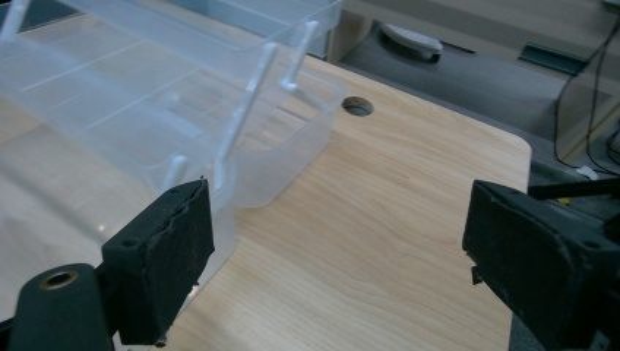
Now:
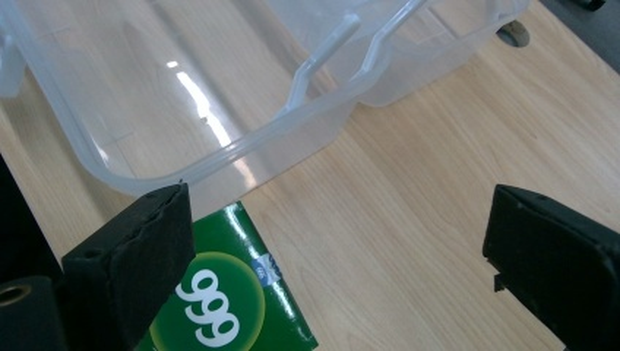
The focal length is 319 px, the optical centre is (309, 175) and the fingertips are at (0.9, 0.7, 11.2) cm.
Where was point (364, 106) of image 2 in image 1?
[252, 208]
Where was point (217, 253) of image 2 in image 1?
out of view
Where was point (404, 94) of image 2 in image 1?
[284, 184]
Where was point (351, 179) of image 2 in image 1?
[261, 277]
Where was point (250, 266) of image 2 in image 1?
out of view
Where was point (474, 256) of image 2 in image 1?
[395, 301]
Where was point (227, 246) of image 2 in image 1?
out of view
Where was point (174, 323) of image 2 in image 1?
out of view
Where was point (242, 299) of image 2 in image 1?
out of view
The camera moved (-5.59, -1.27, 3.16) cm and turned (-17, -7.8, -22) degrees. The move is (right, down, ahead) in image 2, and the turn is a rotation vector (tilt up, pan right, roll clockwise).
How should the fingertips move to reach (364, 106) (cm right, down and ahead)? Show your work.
In image 1: (252, 208)
Lens distortion: small
Without the rotation = (252, 208) rotated by (17, 7.8, 22) degrees = (305, 99)
Shift in x = 305 - 364 = -59 px
Pixels from centre = 305 - 309 = -4 px
Depth = (focal length × move right - pixels from centre × move ahead) / shift = (319 × (-5.59) - (-4) × 3.16) / (-59) = (-1783.21 - (-12.64)) / (-59) = -1770.57 / (-59) = 30.0 cm
Right of the camera = (x - centre x) × depth / focal length = (364 - 309) × 30.0 / 319 = 5.2 cm
Down from the camera = (y - centre y) × depth / focal length = (106 - 175) × 30.0 / 319 = -6.5 cm
Offset = (right, down, depth) - fingertips = (5.2, -6.5, 30.0) - (0.9, 0.7, 11.2) = (4.3, -7.2, 18.8) cm
If I closed now, would that point be between the fingertips? no
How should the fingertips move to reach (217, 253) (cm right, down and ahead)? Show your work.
In image 1: out of view, so can't triangulate
Depth ≈ 16.3 cm
Right of the camera = (x - centre x) × depth / focal length = (217 - 309) × 16.3 / 319 = -4.7 cm
Down from the camera = (y - centre y) × depth / focal length = (253 - 175) × 16.3 / 319 = 4.0 cm
Offset = (right, down, depth) - fingertips = (-4.7, 4.0, 16.3) - (0.9, 0.7, 11.2) = (-5.6, 3.3, 5.1) cm
If I closed now, would that point be between the fingertips? no
